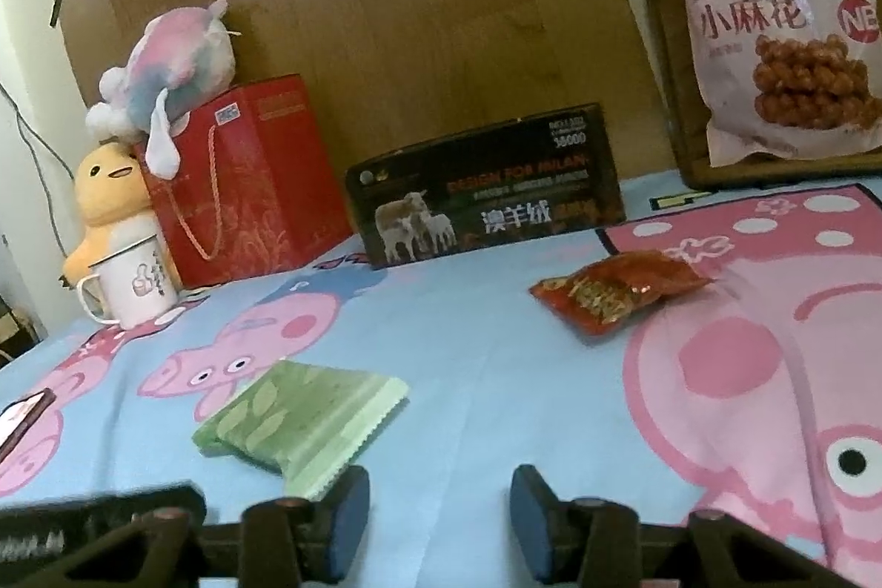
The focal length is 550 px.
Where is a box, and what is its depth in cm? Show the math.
Location: (531, 177)
Edges: (470, 130), (494, 244)
Size in pixels = √((494 - 470)² + (244 - 130)²) = 116 px
True size ≈ 8.5 cm
Distance = focal length × true size / size in pixels = 550 × 8.5 / 116 = 40.3 cm
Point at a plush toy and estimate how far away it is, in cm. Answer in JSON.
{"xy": [181, 63], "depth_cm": 48.3}
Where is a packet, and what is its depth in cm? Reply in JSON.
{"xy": [597, 297], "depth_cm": 24.7}
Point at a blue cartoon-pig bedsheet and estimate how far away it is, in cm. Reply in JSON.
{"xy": [849, 394], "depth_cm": 14.9}
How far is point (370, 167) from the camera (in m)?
0.405
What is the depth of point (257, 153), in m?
0.505
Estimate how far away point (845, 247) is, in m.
0.231
